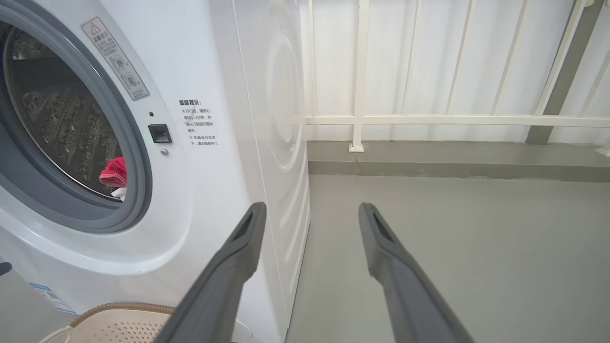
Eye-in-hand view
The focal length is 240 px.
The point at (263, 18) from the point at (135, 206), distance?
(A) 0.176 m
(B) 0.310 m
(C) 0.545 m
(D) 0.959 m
(B)

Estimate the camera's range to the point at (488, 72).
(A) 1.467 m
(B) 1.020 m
(B)

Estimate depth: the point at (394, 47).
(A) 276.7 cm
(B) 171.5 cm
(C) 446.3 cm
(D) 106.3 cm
(D)

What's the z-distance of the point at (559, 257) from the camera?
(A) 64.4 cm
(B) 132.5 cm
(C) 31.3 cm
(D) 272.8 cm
(A)

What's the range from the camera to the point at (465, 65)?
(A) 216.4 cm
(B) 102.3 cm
(B)

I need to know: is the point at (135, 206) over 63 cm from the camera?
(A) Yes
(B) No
(B)

